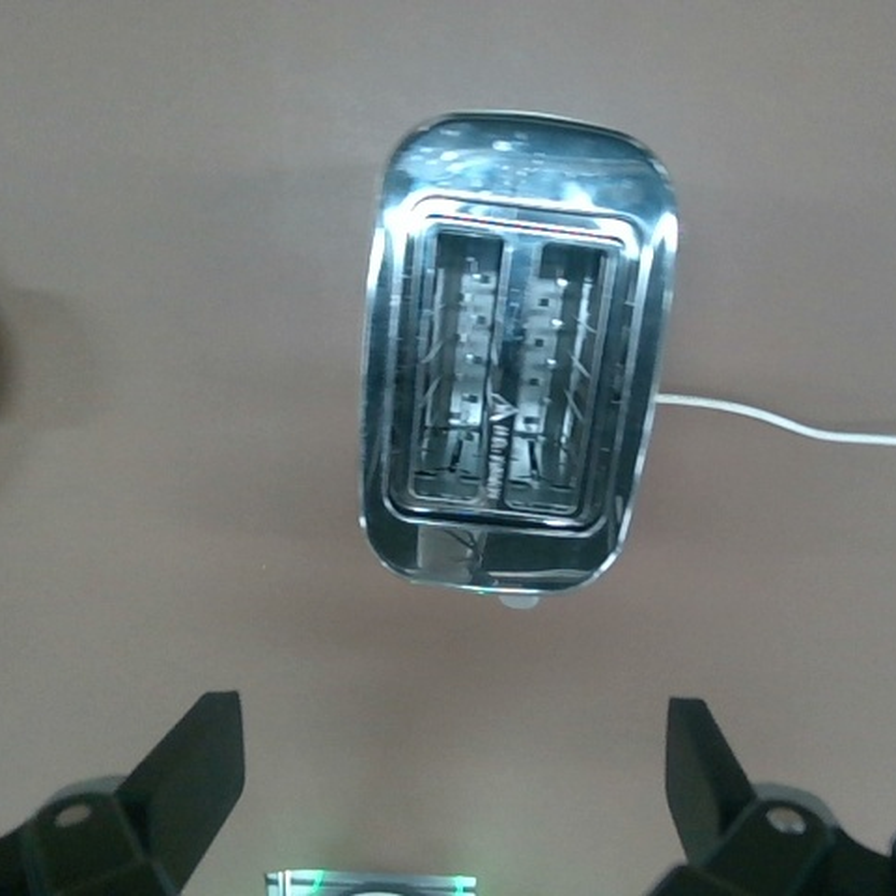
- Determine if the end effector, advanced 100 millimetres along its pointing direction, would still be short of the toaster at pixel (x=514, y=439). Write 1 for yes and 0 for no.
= 1
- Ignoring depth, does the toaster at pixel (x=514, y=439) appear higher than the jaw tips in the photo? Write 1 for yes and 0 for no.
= 1
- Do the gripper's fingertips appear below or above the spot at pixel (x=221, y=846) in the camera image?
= above
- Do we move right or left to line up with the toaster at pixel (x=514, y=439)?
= right
